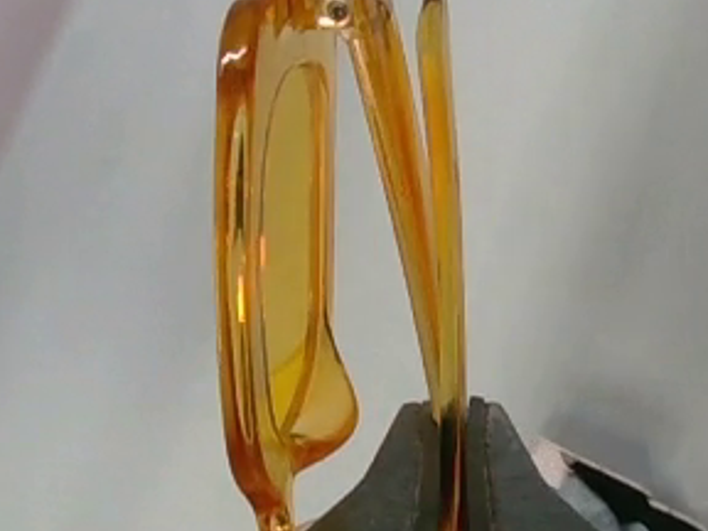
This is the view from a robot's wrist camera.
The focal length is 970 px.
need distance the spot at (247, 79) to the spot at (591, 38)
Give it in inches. Roughly 14.8 inches.
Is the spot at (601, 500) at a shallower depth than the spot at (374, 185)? Yes.
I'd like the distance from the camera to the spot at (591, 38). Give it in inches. Roughly 18.6 inches.
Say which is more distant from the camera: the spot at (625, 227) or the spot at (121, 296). The spot at (121, 296).
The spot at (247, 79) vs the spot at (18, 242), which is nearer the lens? The spot at (247, 79).
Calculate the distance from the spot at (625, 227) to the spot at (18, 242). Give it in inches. Roughly 15.8 inches.
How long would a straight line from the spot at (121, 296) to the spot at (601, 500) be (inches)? Roughly 12.5 inches.
